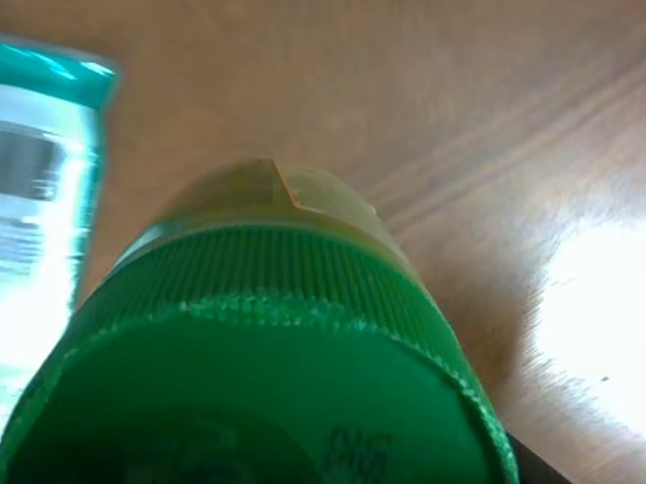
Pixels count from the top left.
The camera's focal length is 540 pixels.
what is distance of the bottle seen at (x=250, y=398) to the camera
7.1cm
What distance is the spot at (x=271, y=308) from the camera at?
6.4cm
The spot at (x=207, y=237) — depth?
7.9cm
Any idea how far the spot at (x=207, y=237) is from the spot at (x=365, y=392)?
3.2cm
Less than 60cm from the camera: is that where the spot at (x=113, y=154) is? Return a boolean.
true
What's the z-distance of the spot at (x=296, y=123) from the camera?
26.7cm
